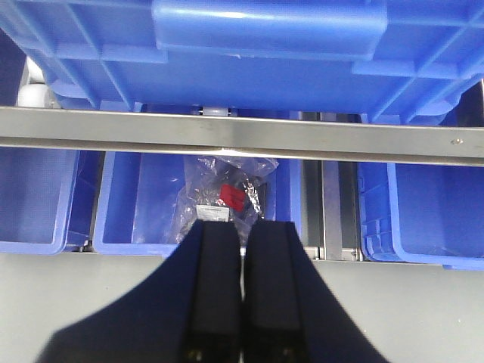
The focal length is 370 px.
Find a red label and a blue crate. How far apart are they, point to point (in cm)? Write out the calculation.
Red label: at (232, 196), depth ≈ 78.4 cm
Blue crate: at (318, 73), depth ≈ 24.3 cm
Gap across the image ≈ 13.9 cm
Depth gap = 78.4 − 24.3 = 54.1 cm
Straight-line distance = √(gap across the image² + depth gap²) = √(13.9² + 54.1²) = 55.9 cm
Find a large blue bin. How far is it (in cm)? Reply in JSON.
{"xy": [48, 185], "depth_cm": 85.0}
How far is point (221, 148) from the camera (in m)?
0.34
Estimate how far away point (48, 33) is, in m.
0.22
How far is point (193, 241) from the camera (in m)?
0.10
